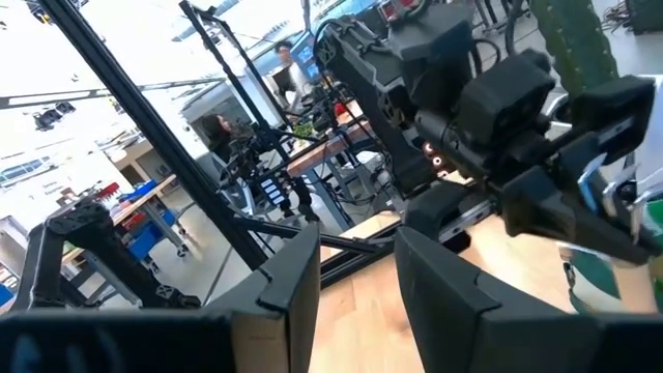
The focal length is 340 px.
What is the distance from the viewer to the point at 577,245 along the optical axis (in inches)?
8.27

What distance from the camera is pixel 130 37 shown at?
4184 millimetres

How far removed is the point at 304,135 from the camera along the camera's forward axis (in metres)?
2.186

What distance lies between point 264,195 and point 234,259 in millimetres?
1852

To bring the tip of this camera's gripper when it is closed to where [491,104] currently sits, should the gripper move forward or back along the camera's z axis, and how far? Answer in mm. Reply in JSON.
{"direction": "forward", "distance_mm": 107}

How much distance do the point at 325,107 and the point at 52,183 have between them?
4093 mm

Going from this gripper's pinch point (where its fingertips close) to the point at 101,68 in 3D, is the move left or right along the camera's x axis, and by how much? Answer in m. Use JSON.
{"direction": "left", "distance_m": 0.400}

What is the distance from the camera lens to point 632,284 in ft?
0.682

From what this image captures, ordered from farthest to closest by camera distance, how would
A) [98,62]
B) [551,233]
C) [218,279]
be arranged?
[218,279] → [98,62] → [551,233]

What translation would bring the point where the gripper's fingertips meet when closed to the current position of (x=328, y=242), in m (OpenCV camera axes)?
(-0.013, 0.102, 0.585)

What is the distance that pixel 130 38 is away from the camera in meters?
4.186

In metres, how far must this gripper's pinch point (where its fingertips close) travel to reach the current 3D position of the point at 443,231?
0.151

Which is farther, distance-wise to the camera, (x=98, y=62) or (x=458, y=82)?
(x=98, y=62)

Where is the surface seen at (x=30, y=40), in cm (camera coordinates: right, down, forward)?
(-305.2, -146.1, 339.9)

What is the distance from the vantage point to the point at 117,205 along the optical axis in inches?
180.11

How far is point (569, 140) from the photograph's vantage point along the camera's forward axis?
0.234 m

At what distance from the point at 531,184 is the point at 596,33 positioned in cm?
35.1

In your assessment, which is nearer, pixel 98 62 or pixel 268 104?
pixel 98 62

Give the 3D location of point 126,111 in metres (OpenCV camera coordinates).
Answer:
(-0.359, -0.129, 0.588)

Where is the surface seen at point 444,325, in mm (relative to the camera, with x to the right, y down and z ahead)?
(25, 31, 72)

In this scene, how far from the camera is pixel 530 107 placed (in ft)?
0.725

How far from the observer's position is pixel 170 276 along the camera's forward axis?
4465 mm

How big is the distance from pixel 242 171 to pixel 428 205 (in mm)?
1950

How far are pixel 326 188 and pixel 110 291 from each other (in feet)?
10.643

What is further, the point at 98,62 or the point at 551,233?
the point at 98,62

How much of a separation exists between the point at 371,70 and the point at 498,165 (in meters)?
0.215

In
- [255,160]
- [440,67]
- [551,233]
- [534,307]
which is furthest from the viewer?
[255,160]
